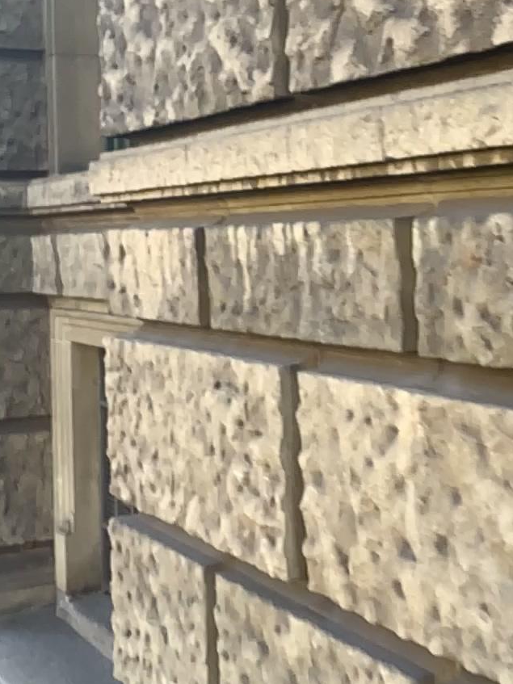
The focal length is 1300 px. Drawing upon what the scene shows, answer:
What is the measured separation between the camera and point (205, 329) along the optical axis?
3166 mm

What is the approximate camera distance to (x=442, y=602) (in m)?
2.30

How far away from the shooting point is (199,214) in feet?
10.3

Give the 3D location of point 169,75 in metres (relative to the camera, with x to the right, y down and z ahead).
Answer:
(-0.22, -0.67, 3.23)

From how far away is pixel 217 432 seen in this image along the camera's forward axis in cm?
310

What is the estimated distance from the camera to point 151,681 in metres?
3.60

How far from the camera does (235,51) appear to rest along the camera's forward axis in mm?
2867

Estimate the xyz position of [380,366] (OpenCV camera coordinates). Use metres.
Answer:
(0.23, 0.04, 2.46)

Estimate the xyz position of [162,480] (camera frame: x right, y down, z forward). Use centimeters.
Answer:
(-25, 36, 347)

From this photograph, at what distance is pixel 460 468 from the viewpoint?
219 cm

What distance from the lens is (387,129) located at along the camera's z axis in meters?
2.31

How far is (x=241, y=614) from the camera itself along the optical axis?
10.1ft
